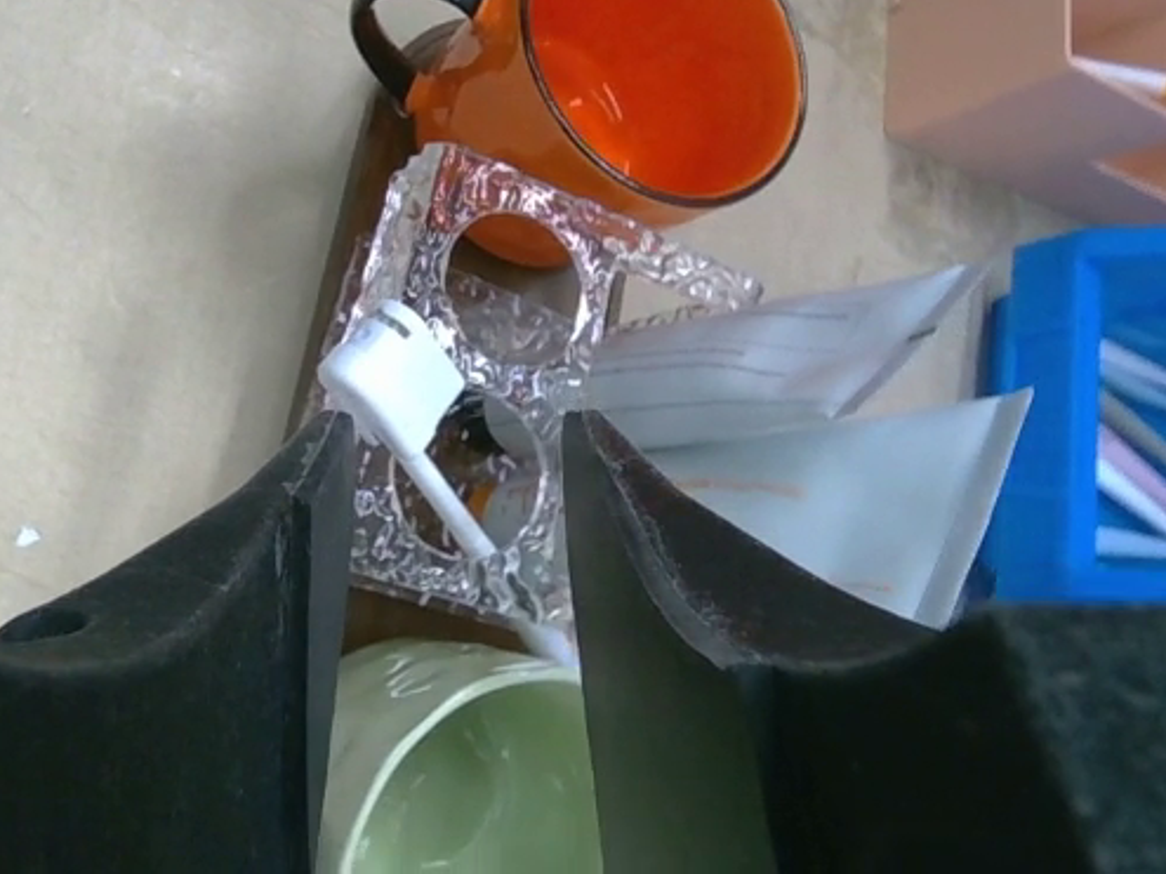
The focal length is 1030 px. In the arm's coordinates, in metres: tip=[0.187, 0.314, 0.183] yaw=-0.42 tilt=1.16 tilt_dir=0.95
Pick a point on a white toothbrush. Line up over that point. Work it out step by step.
White toothbrush: at (394, 380)
Going straight down, the gripper lands at: (215, 494)
Error right in the image ~ 0.007 m
Error up in the image ~ 0.015 m
Image right, in the arm's axes = (cos(yaw), sin(yaw)) = (cos(-0.42), sin(-0.42)) = (0.913, -0.408)
Image up, in the arm's axes = (-sin(yaw), cos(yaw)) = (0.408, 0.913)
Move = error right * image right + error up * image up = 0.007 * (0.913, -0.408) + 0.015 * (0.408, 0.913) = (0.013, 0.011) m
Goal = tip + move = (0.187, 0.314) + (0.013, 0.011) = (0.200, 0.325) m
Distance to move = sqrt(0.013**2 + 0.011**2) = 0.017 m
Lined up already (within 0.02 m)? 0.017 < 0.02, so yes
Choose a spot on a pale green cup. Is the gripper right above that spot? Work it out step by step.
Pale green cup: at (465, 780)
Going straight down, the gripper lands at: (215, 494)
Error right in the image ~ 0.058 m
Error up in the image ~ -0.076 m
Image right, in the arm's axes = (cos(yaw), sin(yaw)) = (cos(-0.42), sin(-0.42)) = (0.913, -0.408)
Image up, in the arm's axes = (-sin(yaw), cos(yaw)) = (0.408, 0.913)
Move = error right * image right + error up * image up = 0.058 * (0.913, -0.408) + (-0.076) * (0.408, 0.913) = (0.022, -0.093) m
Goal = tip + move = (0.187, 0.314) + (0.022, -0.093) = (0.209, 0.221) m
Distance to move = sqrt(0.022**2 + (-0.093)**2) = 0.096 m
Lined up (within 0.02 m)? 0.096 >= 0.02, so no
